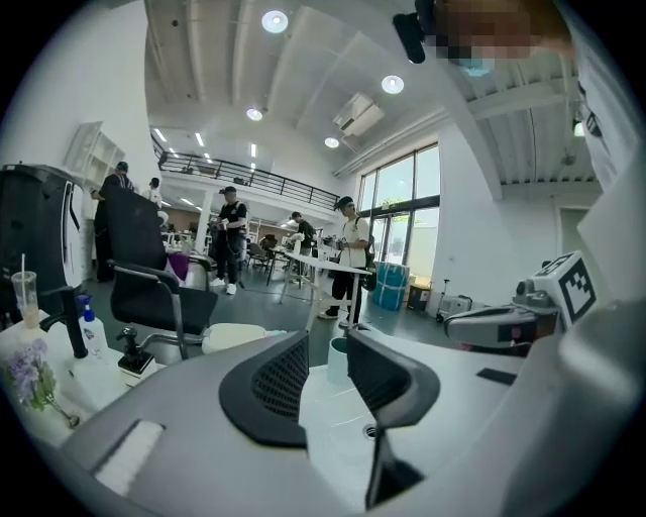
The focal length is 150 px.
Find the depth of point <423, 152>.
3.449 metres

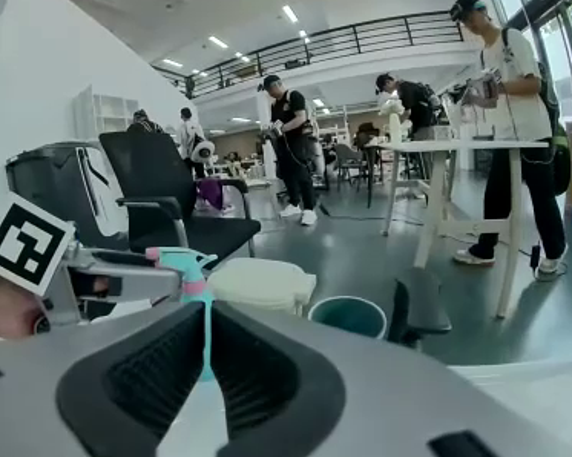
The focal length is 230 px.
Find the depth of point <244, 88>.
5.352 metres

